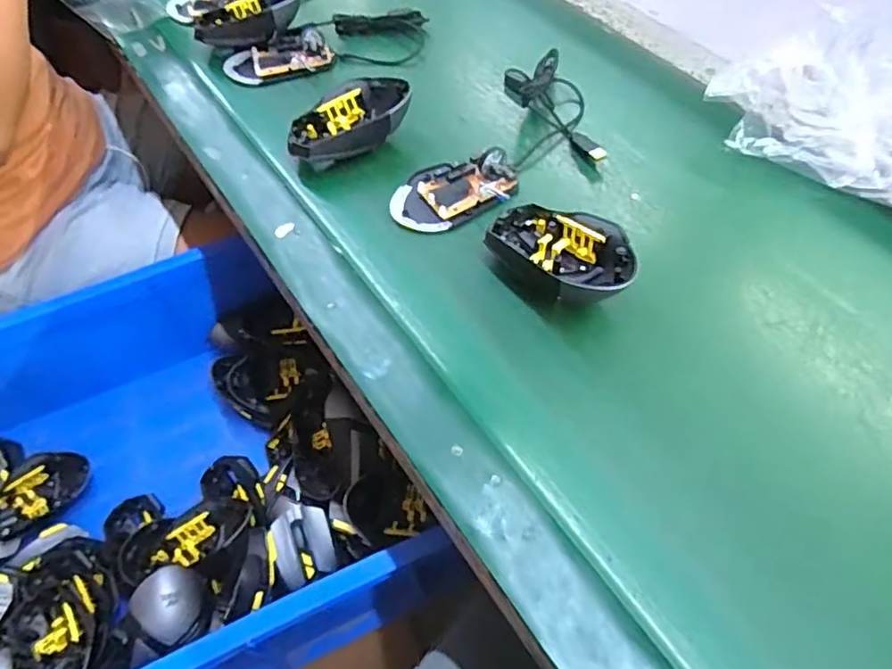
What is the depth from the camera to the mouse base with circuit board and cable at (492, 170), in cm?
54.4
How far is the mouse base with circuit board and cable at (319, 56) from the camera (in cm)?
64.2
